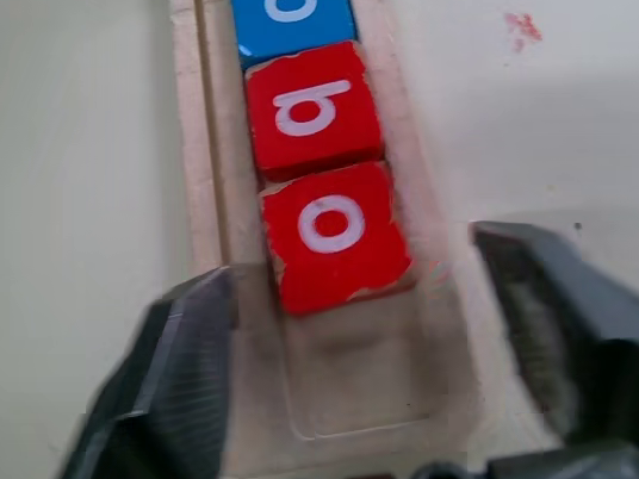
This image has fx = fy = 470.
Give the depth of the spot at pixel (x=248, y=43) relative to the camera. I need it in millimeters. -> Estimated at 122 mm.
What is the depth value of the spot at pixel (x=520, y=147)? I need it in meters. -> 0.123 m or so.
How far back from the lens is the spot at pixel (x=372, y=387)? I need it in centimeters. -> I'd say 10.4 cm.
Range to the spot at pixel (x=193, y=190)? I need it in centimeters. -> 11.5 cm from the camera.
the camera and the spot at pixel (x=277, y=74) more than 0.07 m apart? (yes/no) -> yes
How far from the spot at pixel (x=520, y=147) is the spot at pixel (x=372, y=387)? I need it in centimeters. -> approx 7.2 cm
